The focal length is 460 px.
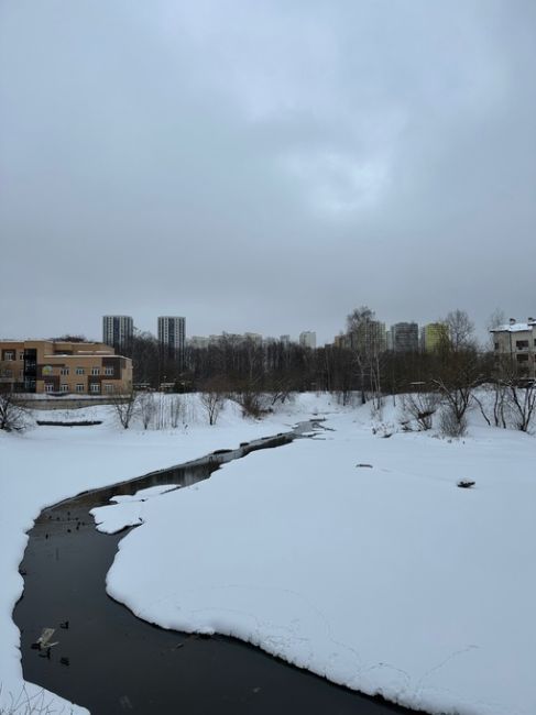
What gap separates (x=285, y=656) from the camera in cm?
688

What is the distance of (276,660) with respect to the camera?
691 centimetres

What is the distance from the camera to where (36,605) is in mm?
8602

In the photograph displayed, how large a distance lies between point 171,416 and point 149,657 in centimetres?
3408

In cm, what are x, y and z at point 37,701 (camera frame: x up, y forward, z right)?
(-423, 563, -283)

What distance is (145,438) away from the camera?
109 feet

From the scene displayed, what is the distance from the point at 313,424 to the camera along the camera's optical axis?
4734cm

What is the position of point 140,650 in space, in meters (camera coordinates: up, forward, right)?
(-4.56, 7.12, -1.98)

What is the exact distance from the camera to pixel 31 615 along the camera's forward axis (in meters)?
8.25

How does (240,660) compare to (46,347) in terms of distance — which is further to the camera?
(46,347)

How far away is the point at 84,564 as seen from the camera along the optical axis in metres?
10.6

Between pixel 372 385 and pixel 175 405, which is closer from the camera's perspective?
pixel 175 405

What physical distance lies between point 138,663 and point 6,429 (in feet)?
89.5

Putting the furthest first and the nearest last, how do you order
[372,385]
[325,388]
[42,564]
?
[325,388] → [372,385] → [42,564]

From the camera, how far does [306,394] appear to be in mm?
69250

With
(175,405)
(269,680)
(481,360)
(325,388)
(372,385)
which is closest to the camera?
(269,680)

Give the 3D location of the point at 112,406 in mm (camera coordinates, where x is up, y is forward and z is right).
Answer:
(-4483, 41938, -14205)

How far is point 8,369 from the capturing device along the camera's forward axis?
185 ft

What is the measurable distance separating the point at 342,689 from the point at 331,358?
68272 mm

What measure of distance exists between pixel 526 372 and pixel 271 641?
3016 cm

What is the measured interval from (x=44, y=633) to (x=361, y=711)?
516 cm

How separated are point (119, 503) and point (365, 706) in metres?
12.0

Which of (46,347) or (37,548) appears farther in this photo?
(46,347)
